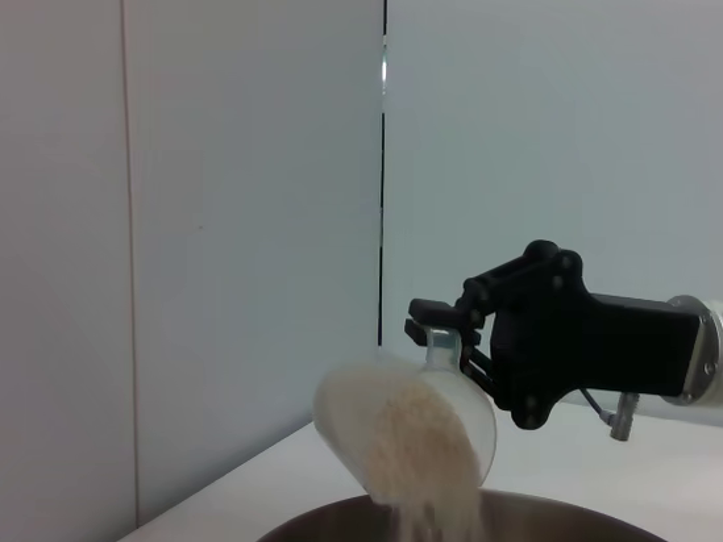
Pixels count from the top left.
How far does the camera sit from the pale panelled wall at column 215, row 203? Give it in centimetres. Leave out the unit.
63.8
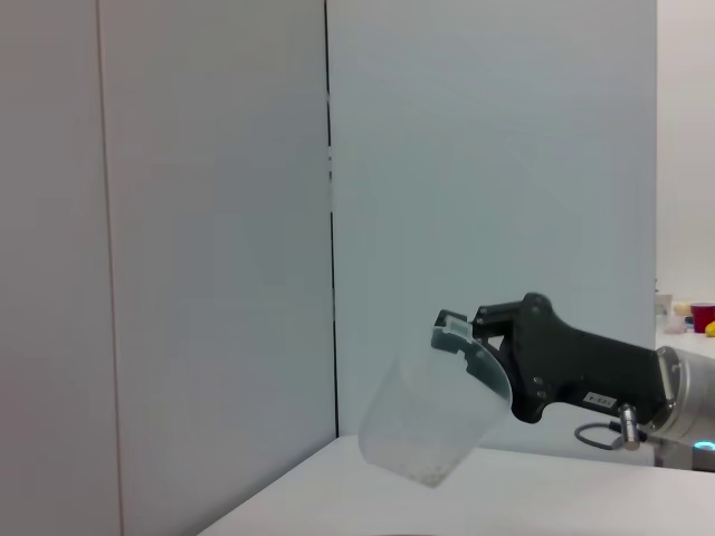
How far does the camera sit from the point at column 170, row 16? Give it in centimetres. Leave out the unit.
61.2
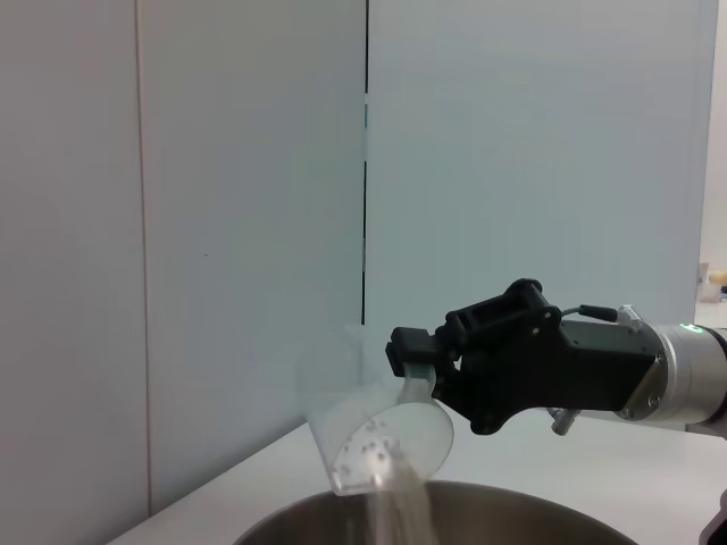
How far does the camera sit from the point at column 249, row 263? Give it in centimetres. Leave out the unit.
68.1
